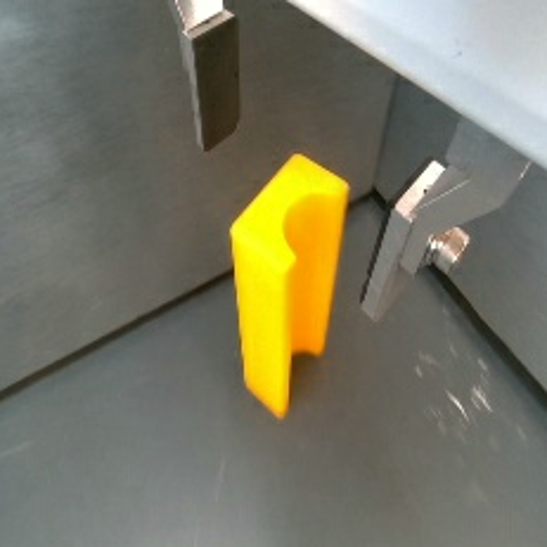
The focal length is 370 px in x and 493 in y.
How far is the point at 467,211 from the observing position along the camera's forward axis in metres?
0.097

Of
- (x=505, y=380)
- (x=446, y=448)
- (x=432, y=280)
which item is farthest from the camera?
(x=432, y=280)

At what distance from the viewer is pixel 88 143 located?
22.2cm

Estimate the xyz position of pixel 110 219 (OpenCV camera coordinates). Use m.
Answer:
(-0.102, -0.026, 0.229)

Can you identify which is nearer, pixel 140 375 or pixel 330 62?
pixel 140 375

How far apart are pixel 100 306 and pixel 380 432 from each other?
0.586 feet

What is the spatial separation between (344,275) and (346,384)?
2.53 inches

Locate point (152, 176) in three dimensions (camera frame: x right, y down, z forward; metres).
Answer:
(-0.078, -0.047, 0.236)

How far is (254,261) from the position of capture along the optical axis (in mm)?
147

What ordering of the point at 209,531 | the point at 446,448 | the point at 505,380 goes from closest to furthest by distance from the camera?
the point at 209,531 → the point at 446,448 → the point at 505,380

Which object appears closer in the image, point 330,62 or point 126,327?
point 126,327

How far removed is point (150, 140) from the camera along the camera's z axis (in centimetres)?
23.5

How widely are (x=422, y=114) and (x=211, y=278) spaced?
0.182 m

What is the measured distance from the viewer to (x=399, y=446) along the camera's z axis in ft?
0.682

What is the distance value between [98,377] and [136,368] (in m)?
0.024

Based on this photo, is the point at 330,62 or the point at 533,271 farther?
the point at 330,62

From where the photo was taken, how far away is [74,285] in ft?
0.735

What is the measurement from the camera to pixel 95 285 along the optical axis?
228mm

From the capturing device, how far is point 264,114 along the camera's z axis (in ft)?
0.854

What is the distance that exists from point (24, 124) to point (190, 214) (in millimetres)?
102

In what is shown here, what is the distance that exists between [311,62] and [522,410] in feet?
0.715

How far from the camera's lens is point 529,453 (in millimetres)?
206

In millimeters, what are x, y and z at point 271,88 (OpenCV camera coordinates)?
(-2, -98, 261)
